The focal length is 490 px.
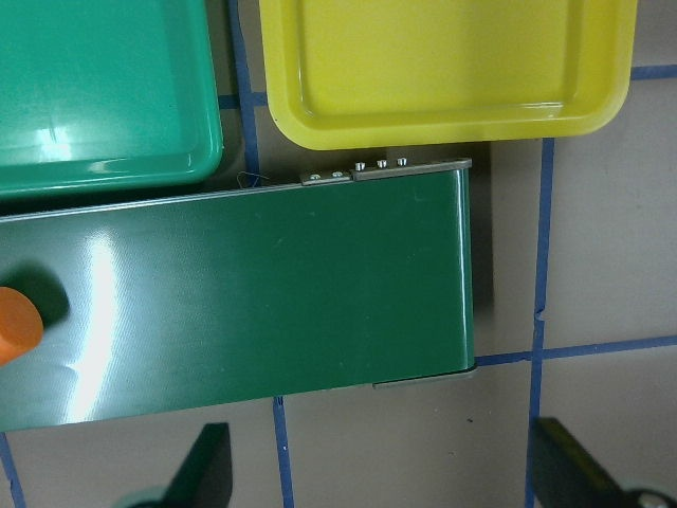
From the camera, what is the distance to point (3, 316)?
0.306 m

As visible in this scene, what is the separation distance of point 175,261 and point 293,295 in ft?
0.270

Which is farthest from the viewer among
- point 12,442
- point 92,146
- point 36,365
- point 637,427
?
point 637,427

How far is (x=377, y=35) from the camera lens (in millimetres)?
361

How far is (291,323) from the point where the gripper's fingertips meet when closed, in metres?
0.192

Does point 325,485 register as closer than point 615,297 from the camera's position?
No

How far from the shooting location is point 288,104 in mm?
343

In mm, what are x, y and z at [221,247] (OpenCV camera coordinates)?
(-79, -5, 329)

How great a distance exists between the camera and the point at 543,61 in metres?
0.376

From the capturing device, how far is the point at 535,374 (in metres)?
0.454

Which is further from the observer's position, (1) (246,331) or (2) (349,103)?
(2) (349,103)

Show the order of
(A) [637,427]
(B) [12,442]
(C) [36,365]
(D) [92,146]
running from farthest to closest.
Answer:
1. (A) [637,427]
2. (B) [12,442]
3. (D) [92,146]
4. (C) [36,365]

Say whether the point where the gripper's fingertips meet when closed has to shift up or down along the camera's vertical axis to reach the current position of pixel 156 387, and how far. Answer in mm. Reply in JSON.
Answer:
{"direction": "down", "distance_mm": 38}

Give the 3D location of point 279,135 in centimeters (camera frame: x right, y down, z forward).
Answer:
(-4.7, -9.1, 37.8)

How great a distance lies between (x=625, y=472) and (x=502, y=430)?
5.79 inches

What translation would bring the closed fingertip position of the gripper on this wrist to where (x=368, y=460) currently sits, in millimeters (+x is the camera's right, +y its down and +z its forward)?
(15, 137, 304)

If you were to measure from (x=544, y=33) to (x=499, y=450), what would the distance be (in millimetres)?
370

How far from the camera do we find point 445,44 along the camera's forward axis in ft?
1.204

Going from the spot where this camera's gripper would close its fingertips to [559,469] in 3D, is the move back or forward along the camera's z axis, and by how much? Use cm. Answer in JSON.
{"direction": "back", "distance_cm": 3.5}

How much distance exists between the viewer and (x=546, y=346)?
447 mm

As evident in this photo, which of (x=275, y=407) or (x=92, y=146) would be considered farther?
(x=275, y=407)

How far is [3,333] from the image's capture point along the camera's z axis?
0.302 metres

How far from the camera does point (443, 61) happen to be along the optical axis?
0.370m

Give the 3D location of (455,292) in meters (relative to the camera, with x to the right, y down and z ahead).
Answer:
(0.082, 0.027, 0.350)

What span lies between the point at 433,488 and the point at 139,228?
14.44 inches

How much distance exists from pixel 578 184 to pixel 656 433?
27.4 centimetres

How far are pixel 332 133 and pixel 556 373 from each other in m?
0.303
